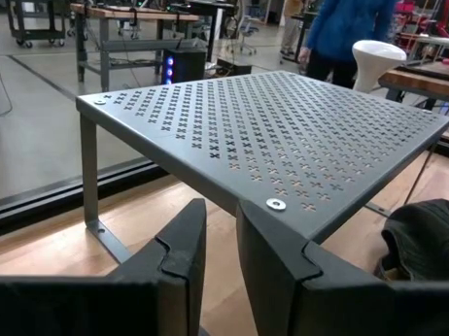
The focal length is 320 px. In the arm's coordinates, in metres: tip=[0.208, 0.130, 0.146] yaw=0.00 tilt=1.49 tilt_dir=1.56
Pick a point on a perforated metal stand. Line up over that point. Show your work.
Perforated metal stand: at (289, 122)
Going straight down, the gripper lands at: (216, 249)
Offset right in the image ≈ 0.065 m
Offset up in the image ≈ 0.144 m
Image right, in the arm's axes = (cos(yaw), sin(yaw)) = (cos(0.00), sin(0.00)) = (1.000, 0.000)
Image up, in the arm's axes = (-sin(yaw), cos(yaw)) = (0.000, 1.000)
Move = offset right · image right + offset up · image up = 0.065 · (1.000, 0.000) + 0.144 · (0.000, 1.000) = (0.065, 0.144) m
Goal = tip + move = (0.208, 0.130) + (0.065, 0.144) = (0.273, 0.274) m
Distance to move = √(0.065² + 0.144²) = 0.158 m
Lined up to begin with (within 0.02 m)? 0.158 ≥ 0.02, so no
